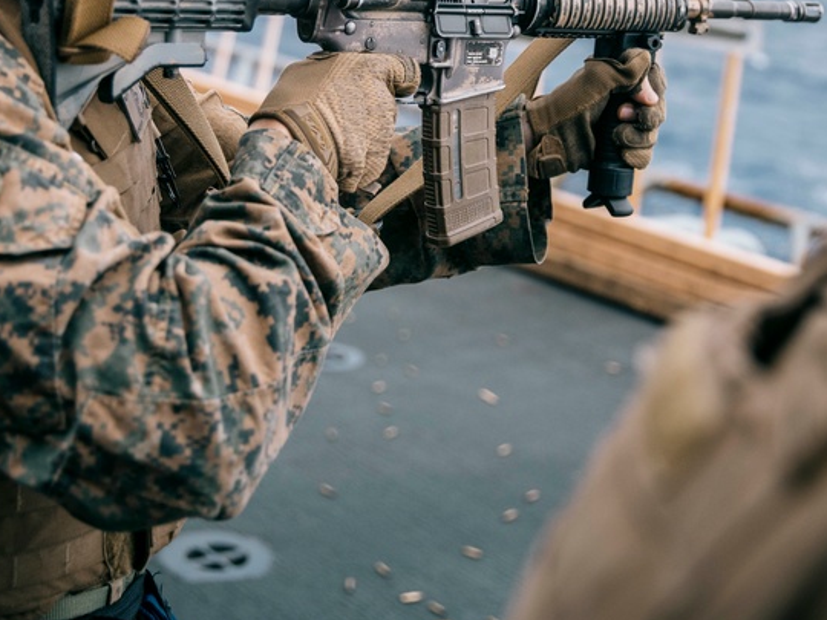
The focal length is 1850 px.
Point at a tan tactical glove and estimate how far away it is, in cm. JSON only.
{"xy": [343, 109], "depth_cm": 154.4}
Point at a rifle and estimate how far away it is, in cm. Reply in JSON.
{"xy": [434, 20], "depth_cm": 173.7}
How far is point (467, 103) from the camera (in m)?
1.736
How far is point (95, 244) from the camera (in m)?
1.263
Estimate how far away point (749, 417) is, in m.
0.848
